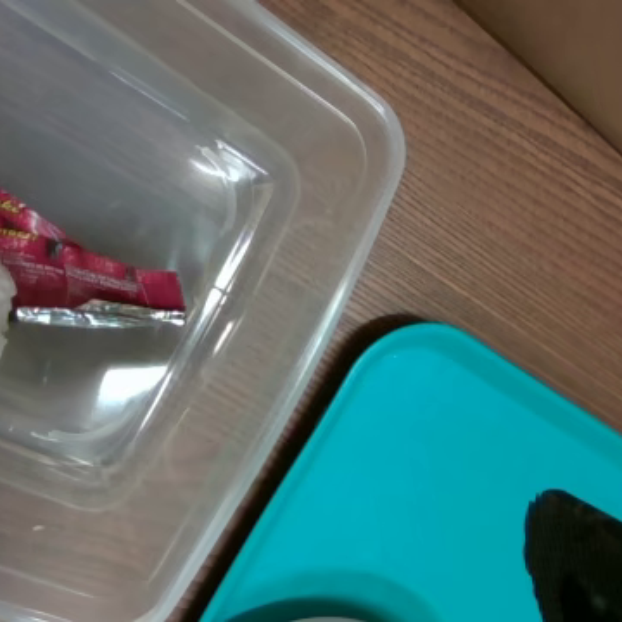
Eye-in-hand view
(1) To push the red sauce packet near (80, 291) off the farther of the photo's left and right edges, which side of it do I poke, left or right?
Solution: Left
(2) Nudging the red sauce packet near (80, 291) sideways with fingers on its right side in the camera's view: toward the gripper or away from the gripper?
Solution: Away from the gripper
